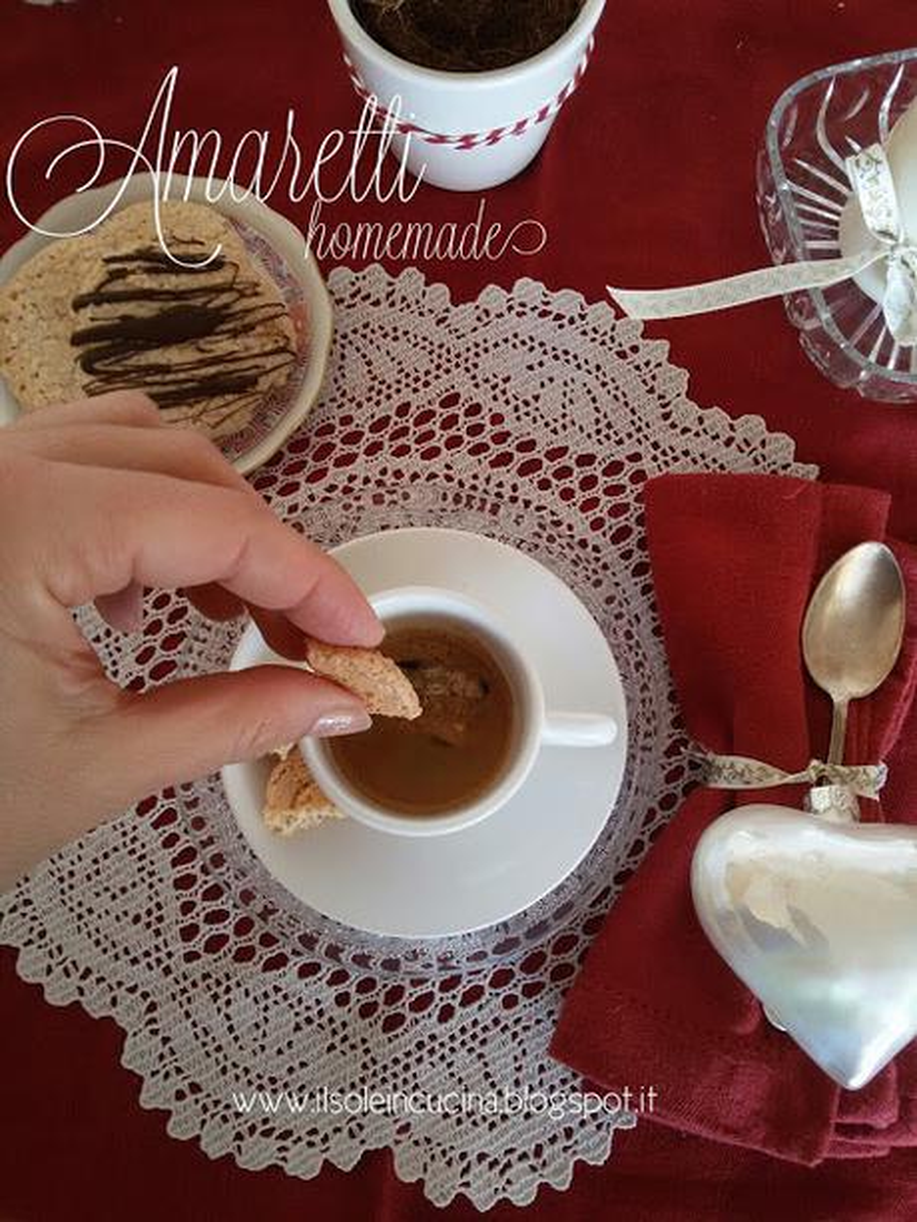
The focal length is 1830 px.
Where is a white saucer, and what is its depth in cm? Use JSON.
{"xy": [507, 836], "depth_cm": 50.8}
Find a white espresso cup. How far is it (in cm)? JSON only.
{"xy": [523, 714], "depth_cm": 50.5}
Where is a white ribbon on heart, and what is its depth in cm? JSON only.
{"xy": [778, 776], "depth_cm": 51.0}
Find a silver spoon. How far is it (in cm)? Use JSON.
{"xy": [850, 650], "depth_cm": 52.2}
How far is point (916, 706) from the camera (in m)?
0.527
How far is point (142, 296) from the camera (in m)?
0.541
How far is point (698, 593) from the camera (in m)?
0.525
